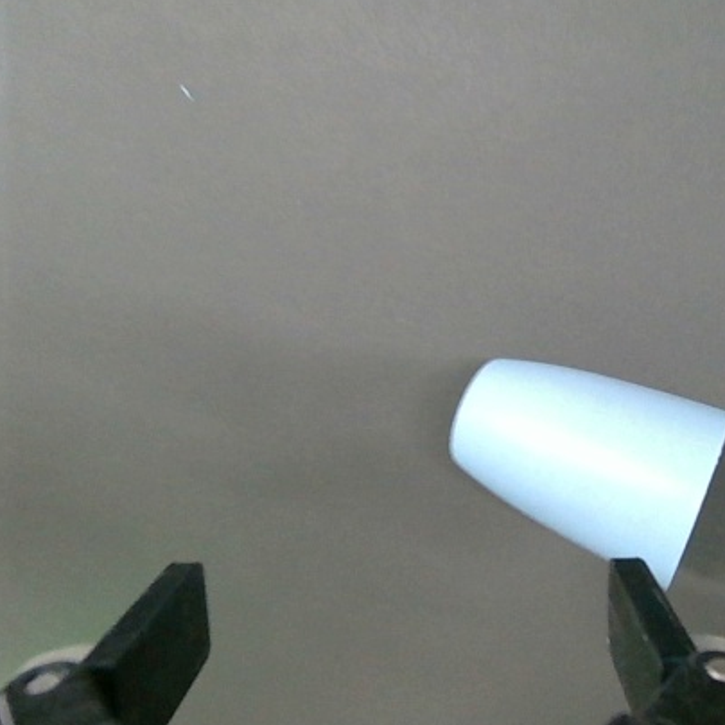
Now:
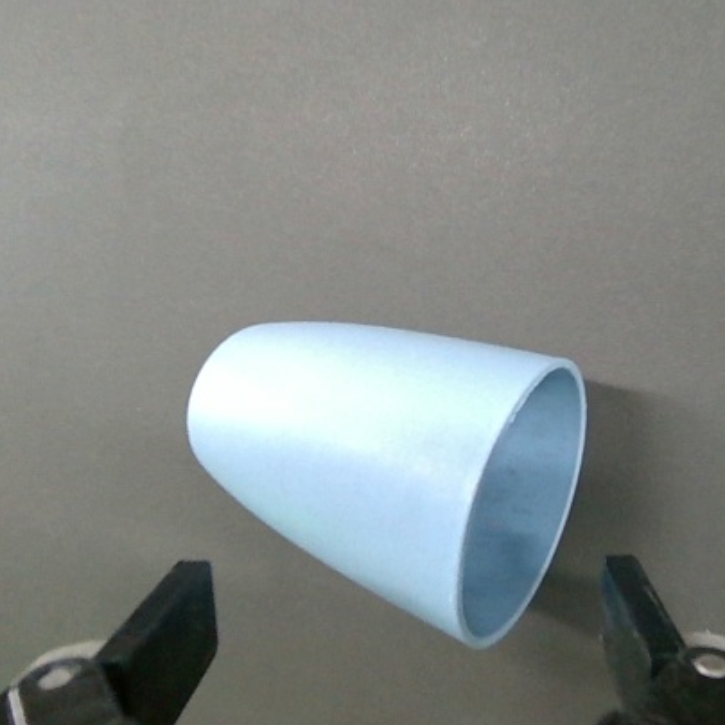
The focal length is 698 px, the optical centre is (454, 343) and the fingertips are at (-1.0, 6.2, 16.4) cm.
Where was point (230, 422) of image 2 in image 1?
[497, 448]
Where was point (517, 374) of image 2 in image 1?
[713, 427]
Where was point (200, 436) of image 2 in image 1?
[467, 453]
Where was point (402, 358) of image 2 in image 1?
[632, 411]
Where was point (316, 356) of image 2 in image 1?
[566, 403]
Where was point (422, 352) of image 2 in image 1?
[643, 405]
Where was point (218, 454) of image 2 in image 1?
[484, 469]
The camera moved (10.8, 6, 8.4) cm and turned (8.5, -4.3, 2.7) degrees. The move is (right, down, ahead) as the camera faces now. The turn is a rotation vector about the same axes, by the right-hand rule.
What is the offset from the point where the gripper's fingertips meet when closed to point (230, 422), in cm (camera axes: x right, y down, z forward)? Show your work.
In image 1: (497, 448)
Lens distortion: small
Corrected for the turn = (497, 448) rotated by (-8.5, 4.3, -2.7) degrees = (560, 555)
Parallax in x = 560 - 230 = 330 px
Pixels from centre = 560 - 454 = 106 px
Depth = (focal length × move right - pixels from centre × move ahead) / parallax = (698 × 10.8 - 106 × 8.4) / 330 = (7538.4 - 890.4) / 330 = 6648 / 330 = 20.1 cm
Right of the camera = (x - centre x) × depth / focal length = (230 - 454) × 20.1 / 698 = -6.5 cm
Down from the camera = (y - centre y) × depth / focal length = (422 - 343) × 20.1 / 698 = 2.3 cm
From the fingertips = (right, down, depth) - fingertips = (-6.5, 2.3, 20.1) - (-1.0, 6.2, 16.4) = (-5.5, -3.9, 3.7) cm
Between the fingers? no
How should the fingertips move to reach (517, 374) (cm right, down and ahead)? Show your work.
In image 1: (713, 427)
Lens distortion: small
Corrected for the turn = (713, 427) rotated by (-8.5, 4.3, -2.7) degrees = (790, 525)
Parallax in x = 790 - 517 = 273 px
Pixels from centre = 790 - 454 = 336 px
Depth = (focal length × move right - pixels from centre × move ahead) / parallax = (698 × 10.8 - 336 × 8.4) / 273 = (7538.4 - 2822.4) / 273 = 4716 / 273 = 17.3 cm
Right of the camera = (x - centre x) × depth / focal length = (517 - 454) × 17.3 / 698 = 1.6 cm
Down from the camera = (y - centre y) × depth / focal length = (374 - 343) × 17.3 / 698 = 0.8 cm
From the fingertips = (right, down, depth) - fingertips = (1.6, 0.8, 17.3) - (-1.0, 6.2, 16.4) = (2.6, -5.4, 0.9) cm
Between the fingers? no
